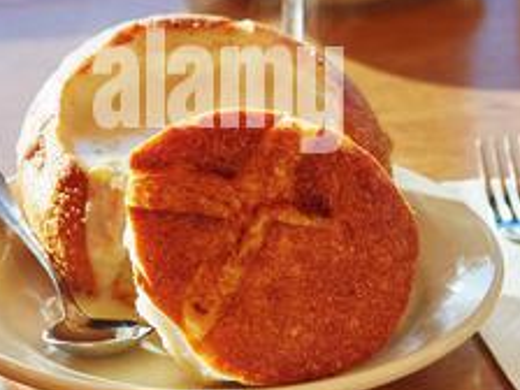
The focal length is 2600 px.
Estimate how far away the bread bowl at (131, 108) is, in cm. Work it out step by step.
Opposite edges: (27, 218), (328, 51)
True size ~ 12.2 cm
Size in pixels = sqrt((328 - 27)**2 + (218 - 51)**2) = 344 px
Depth = focal length * true size / size in pixels = 2600 * 12.2 / 344 = 92.2 cm
